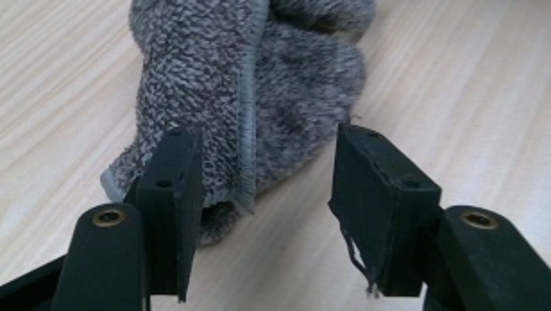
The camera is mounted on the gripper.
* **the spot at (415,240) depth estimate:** 8.0 centimetres.
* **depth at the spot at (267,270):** 14.2 centimetres.
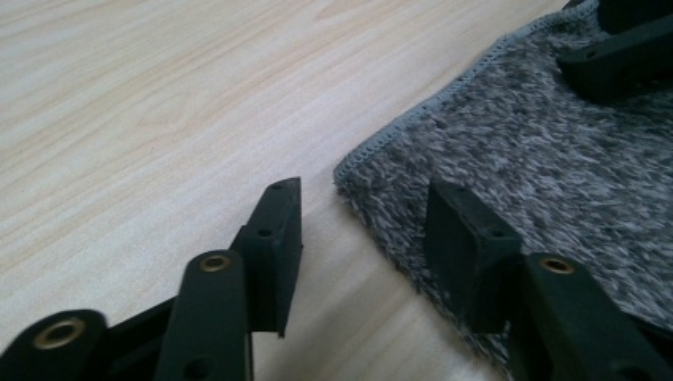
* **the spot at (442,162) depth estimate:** 10.7 centimetres.
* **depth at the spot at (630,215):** 9.9 centimetres.
